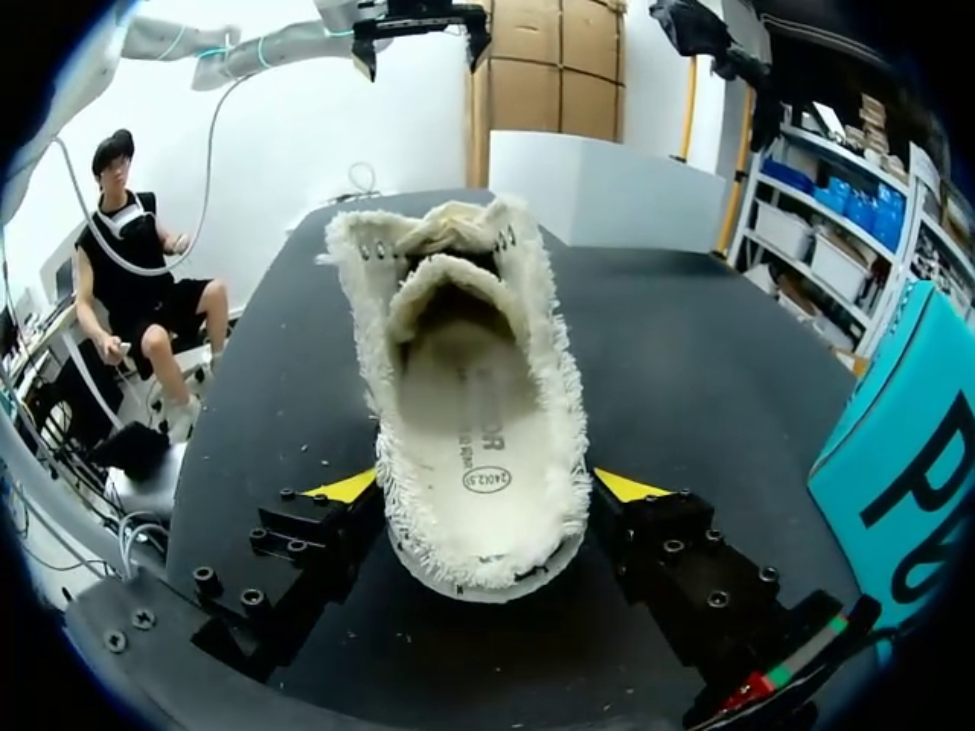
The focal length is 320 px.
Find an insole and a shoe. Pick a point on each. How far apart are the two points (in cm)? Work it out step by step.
Insole: pixel (476, 434), depth ≈ 12.2 cm
Shoe: pixel (468, 369), depth ≈ 14.0 cm
Offset across the image ≈ 2.5 cm
Depth offset = 14.0 − 12.2 = 1.8 cm
Total distance = √(offset across the image² + depth offset²) = √(2.5² + 1.8²) = 3.1 cm
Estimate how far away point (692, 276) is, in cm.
34.7
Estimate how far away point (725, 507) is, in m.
0.121
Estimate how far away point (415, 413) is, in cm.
12.3
